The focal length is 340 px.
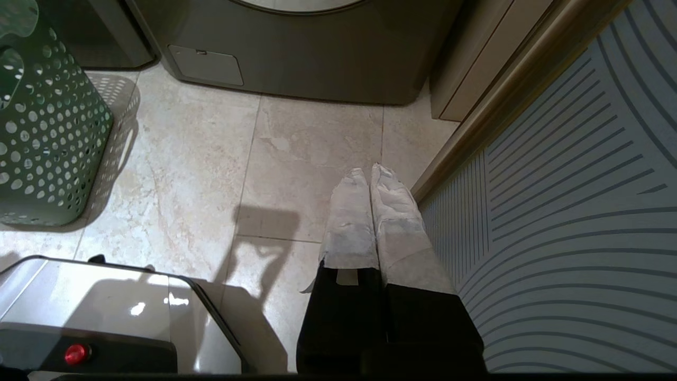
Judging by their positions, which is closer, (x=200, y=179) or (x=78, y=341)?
(x=78, y=341)

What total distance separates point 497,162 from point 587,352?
7.79 inches

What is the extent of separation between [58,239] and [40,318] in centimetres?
33.7

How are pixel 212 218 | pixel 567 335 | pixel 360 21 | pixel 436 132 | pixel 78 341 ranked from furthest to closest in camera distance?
pixel 436 132, pixel 212 218, pixel 360 21, pixel 78 341, pixel 567 335

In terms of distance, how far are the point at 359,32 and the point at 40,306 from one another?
695 millimetres

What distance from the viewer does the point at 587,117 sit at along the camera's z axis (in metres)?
0.247

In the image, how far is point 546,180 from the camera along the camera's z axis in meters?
0.283

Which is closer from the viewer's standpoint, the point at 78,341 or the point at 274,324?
the point at 78,341

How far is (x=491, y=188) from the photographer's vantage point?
0.374 m

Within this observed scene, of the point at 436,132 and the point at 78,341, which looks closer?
the point at 78,341

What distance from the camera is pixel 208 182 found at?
31.97 inches

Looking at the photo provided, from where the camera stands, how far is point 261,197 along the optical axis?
0.808 metres

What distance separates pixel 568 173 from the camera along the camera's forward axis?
0.848 ft

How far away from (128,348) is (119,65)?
72.7 cm

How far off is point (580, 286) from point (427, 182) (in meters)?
0.174

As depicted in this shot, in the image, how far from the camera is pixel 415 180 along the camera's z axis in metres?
0.849

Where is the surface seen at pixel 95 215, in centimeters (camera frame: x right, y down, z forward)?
(-54.8, 5.9, 76.4)

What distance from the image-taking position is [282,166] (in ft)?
2.756

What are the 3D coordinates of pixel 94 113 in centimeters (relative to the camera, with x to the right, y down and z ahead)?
(-54.4, -16.8, 75.7)

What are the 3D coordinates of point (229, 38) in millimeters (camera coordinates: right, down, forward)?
(-234, -320, 727)

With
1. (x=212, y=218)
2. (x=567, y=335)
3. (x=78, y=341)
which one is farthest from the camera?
(x=212, y=218)

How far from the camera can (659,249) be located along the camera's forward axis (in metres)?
0.187

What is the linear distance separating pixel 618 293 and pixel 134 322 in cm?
55.2
